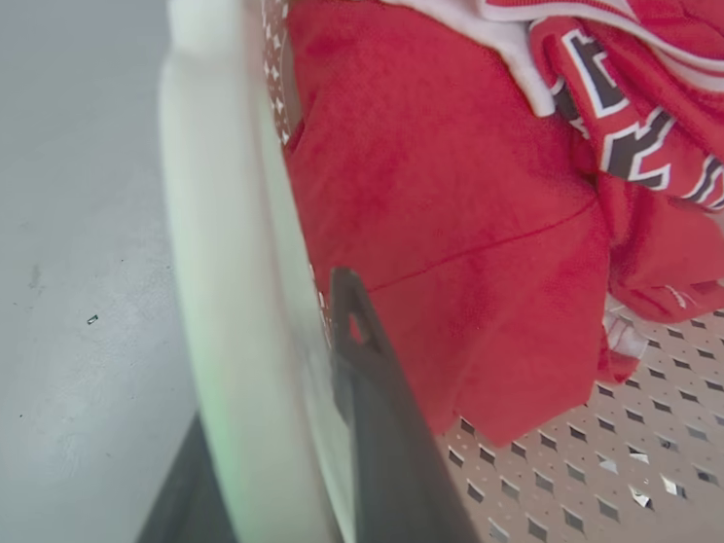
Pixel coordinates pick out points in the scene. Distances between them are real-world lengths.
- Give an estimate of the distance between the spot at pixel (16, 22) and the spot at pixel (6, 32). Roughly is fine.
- 1 centimetre
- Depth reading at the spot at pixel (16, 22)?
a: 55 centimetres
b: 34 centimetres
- b
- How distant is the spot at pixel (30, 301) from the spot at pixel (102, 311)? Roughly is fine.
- 6 centimetres
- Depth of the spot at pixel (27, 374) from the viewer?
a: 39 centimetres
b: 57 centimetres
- a
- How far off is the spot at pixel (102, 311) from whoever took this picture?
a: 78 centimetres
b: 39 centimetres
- b
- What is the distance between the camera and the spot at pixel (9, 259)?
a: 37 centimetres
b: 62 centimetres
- a
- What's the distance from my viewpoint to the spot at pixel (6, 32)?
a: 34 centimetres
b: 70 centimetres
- a
